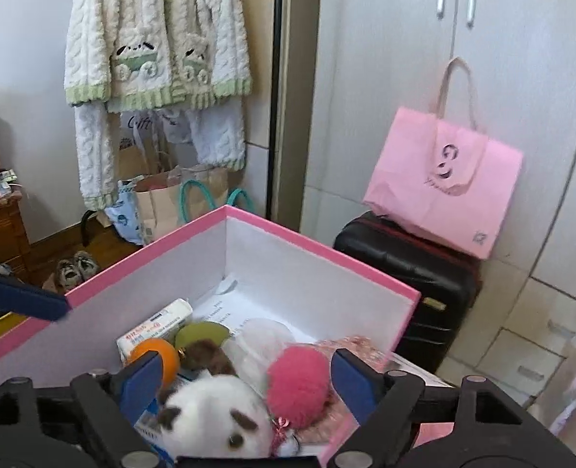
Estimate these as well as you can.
**Question:** Which is closer to where the photo was taken from, pixel x=218, y=116 or the black suitcase at x=406, y=270?
Options: pixel x=218, y=116 | the black suitcase at x=406, y=270
**Answer:** the black suitcase at x=406, y=270

**Question:** Camera-to-pink pom-pom at x=297, y=389 range?
Options: 22 centimeters | 12 centimeters
**Answer:** 22 centimeters

**Question:** Estimate depth: the plush at x=217, y=418.
Options: 31 centimeters | 19 centimeters | 86 centimeters | 52 centimeters
**Answer:** 19 centimeters

**Question:** What is the distance between the camera and pixel x=253, y=374?
Options: 74 centimeters | 51 centimeters | 25 centimeters | 36 centimeters
**Answer:** 25 centimeters

**Question:** Distance from the pink pom-pom at x=297, y=389 to the plush at x=217, y=418?
Options: 8 centimeters | 6 centimeters
**Answer:** 6 centimeters

**Question:** I want to know how far pixel x=194, y=163 is from the camera.
Options: 324 centimeters | 217 centimeters | 145 centimeters
**Answer:** 145 centimeters

**Question:** Is the distance from the camera to pixel x=389, y=330 smaller than the distance from the camera to pixel x=399, y=132?
Options: Yes | No
**Answer:** Yes

